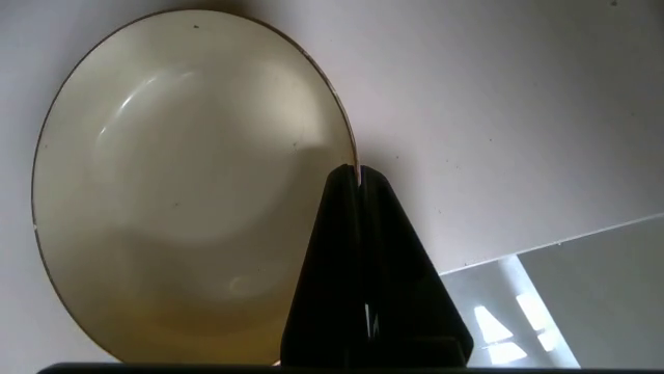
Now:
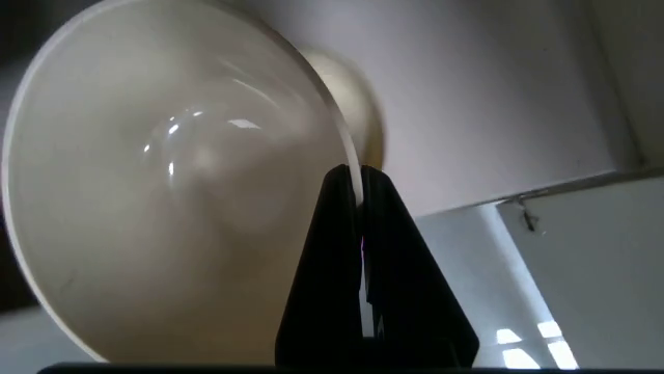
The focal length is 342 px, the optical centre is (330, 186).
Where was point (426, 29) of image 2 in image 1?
out of view
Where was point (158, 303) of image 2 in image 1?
out of view
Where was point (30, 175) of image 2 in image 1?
out of view
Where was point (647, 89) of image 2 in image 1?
out of view
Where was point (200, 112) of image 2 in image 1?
out of view
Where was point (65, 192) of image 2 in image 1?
out of view
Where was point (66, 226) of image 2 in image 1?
out of view
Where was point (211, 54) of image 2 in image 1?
out of view
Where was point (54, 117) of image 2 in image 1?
out of view
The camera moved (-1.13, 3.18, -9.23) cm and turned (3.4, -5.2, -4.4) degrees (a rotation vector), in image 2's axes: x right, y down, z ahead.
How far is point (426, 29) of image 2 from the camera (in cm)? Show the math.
Match in image 1: out of view, so can't triangulate
Depth by eye: about 23.0 cm
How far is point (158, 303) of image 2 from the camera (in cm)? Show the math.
Match in image 1: out of view, so can't triangulate
Depth by eye: about 17.4 cm
